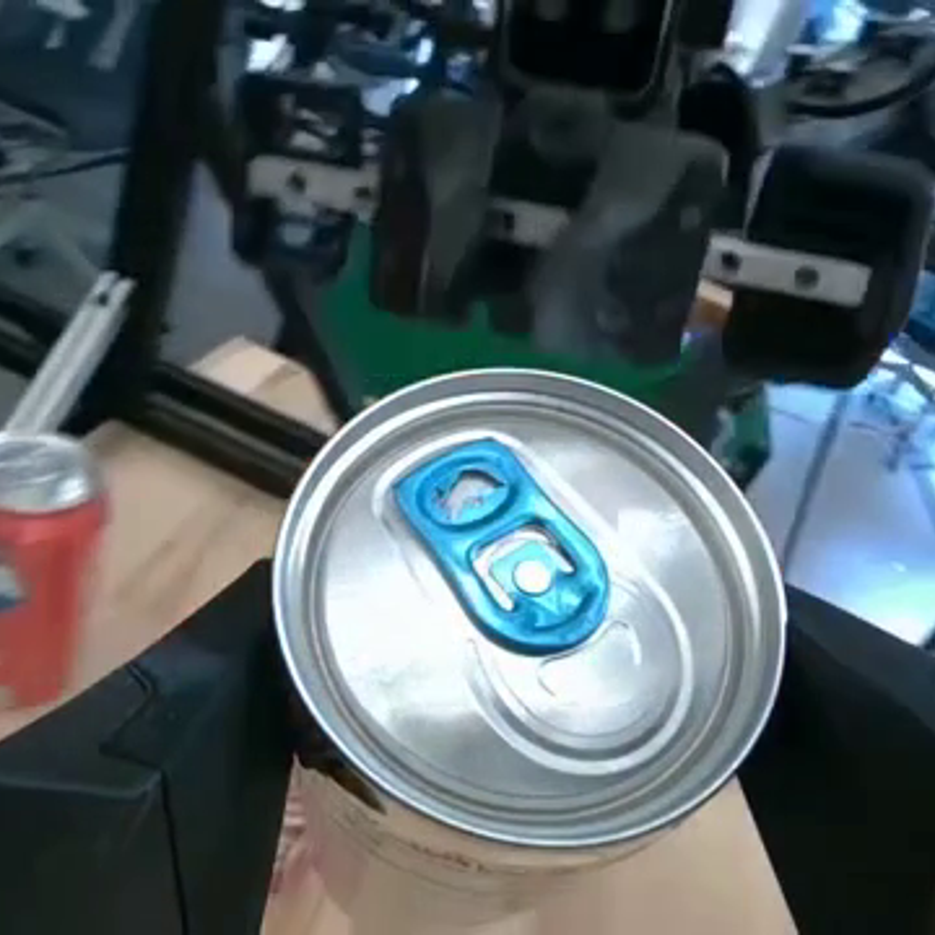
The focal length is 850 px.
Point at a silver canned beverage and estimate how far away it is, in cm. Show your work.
Pixel: (531, 601)
Opposite edges: (499, 373), (564, 878)
Size in the image = √((564 − 499)² + (878 − 373)²) = 509 px
True size ≈ 5.3 cm
Distance = focal length × true size ÷ size in the image = 850 × 5.3 ÷ 509 = 8.9 cm
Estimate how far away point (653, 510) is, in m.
0.094
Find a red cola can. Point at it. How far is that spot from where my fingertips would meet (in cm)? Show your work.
Where the fingertips would meet: pixel (529, 601), depth ≈ 10.9 cm
Red cola can: pixel (27, 492), depth ≈ 34.2 cm
Ahead = object depth − fingertip depth = 34.2 − 10.9 = 23.3 cm
Right of the fingertips ≈ -18.1 cm
Down from the fingertips ≈ -0.4 cm
Total distance = √(ahead² + right² + down²) = √(23.3² + (-18.1)² + (-0.4)²) = 29.5 cm
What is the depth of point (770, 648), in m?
0.085
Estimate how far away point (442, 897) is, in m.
0.097
